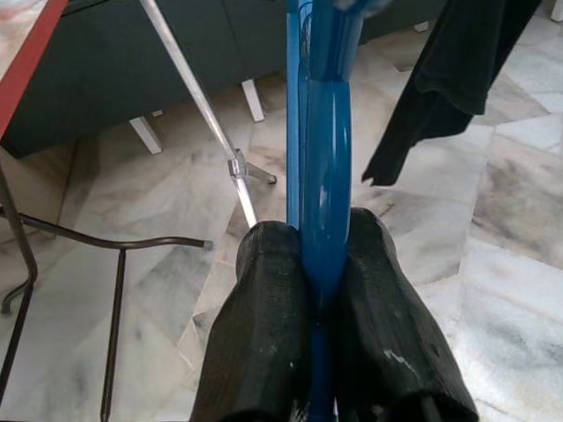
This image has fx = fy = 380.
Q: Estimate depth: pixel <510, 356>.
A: around 716mm
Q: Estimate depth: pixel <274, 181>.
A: around 1132mm
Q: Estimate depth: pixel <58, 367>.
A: around 920mm
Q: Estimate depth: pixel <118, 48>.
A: around 967mm
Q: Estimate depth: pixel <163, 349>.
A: around 893mm
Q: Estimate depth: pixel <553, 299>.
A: around 763mm
